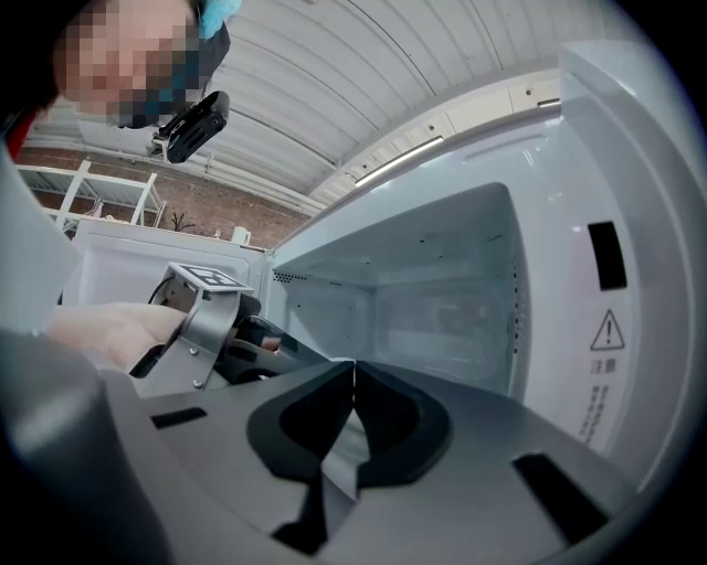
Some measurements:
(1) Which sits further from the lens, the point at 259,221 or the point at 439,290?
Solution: the point at 259,221
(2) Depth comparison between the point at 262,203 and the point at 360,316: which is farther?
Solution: the point at 262,203
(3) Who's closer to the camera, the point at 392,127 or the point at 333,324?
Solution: the point at 333,324
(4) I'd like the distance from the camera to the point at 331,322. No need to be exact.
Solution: 31 cm
